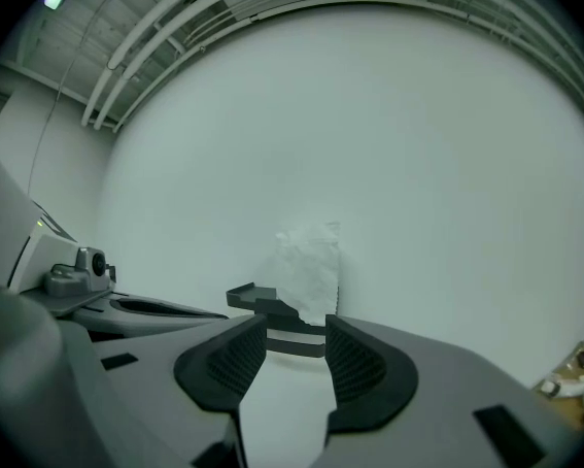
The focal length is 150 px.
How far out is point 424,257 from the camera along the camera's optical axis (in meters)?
0.226

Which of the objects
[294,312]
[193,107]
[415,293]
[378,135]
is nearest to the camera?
[294,312]

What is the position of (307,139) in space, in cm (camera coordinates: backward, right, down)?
(-31.8, 3.4, -21.1)

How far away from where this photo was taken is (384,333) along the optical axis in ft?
0.229

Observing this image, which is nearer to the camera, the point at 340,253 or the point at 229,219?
the point at 340,253

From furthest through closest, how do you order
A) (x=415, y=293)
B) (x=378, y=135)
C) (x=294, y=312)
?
(x=378, y=135) → (x=415, y=293) → (x=294, y=312)

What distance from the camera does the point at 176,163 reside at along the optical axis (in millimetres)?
444

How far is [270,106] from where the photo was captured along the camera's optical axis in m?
0.363

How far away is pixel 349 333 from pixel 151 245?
25.30 inches

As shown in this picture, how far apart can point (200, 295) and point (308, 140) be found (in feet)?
1.487

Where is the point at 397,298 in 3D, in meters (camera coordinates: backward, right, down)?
(-0.232, 0.186, 0.113)

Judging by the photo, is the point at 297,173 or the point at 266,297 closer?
the point at 266,297

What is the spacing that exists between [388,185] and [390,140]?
106 millimetres

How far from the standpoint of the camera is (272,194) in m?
0.324

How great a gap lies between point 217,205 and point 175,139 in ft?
1.388

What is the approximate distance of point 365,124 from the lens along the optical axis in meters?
0.285

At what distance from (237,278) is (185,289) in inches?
7.22

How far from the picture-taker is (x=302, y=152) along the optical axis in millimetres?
317

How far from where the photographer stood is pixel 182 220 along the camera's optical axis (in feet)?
1.291

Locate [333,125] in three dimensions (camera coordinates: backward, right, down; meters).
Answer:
(-0.306, 0.092, -0.246)

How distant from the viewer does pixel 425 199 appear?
0.235 m

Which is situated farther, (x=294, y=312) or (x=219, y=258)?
(x=219, y=258)

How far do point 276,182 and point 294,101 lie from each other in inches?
9.72
